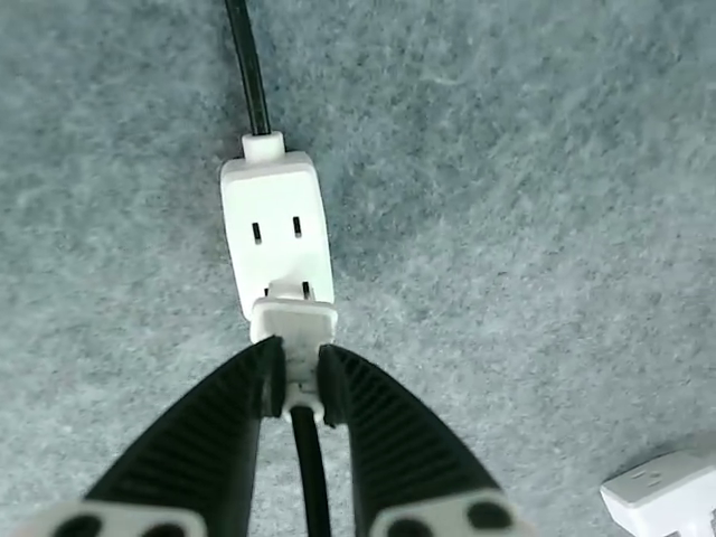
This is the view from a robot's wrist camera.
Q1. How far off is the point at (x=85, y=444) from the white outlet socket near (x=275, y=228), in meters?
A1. Approx. 0.118 meters.

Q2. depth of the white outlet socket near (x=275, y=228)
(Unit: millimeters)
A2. Approx. 160 millimeters.

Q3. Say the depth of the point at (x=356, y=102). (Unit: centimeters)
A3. Approx. 18.1 centimeters.

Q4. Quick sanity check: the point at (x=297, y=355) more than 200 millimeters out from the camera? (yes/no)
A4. No.

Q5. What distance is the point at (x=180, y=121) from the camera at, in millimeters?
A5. Approx. 163 millimeters.

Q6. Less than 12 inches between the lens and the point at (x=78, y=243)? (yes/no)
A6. Yes.

